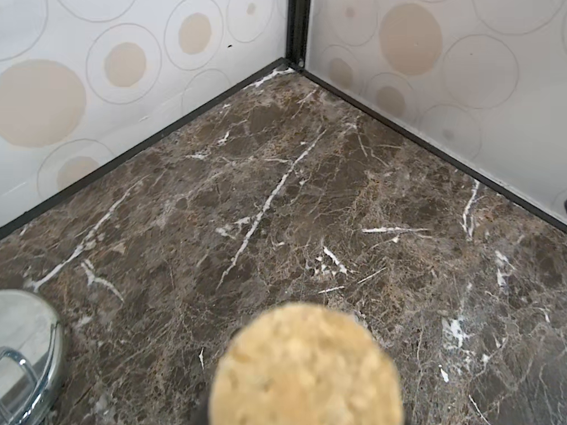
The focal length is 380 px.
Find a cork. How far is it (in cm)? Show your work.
Pixel: (305, 391)
Endpoints: (208, 405), (402, 405)
Apparent size = 402 - 208 = 194 px
Physical size ≈ 3.4 cm
Depth = focal length * physical size / apparent size = 380 * 3.4 / 194 = 6.7 cm
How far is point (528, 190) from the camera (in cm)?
57.0
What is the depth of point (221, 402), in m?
0.06
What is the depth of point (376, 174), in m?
0.53
